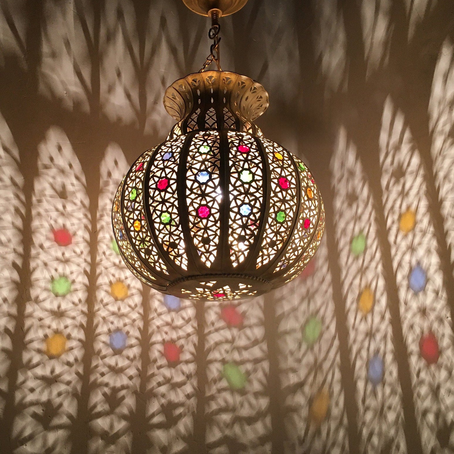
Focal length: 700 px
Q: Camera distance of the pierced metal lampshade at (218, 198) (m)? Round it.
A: 0.84 m or so.
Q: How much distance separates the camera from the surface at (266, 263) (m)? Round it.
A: Maybe 0.86 m.
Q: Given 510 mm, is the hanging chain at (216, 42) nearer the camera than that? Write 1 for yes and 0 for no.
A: 0
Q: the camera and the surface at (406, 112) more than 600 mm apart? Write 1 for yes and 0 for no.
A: 1
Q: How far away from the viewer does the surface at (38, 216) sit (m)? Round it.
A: Estimated at 1.21 m.
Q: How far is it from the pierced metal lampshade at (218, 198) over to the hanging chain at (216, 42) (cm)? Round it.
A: About 32 cm.
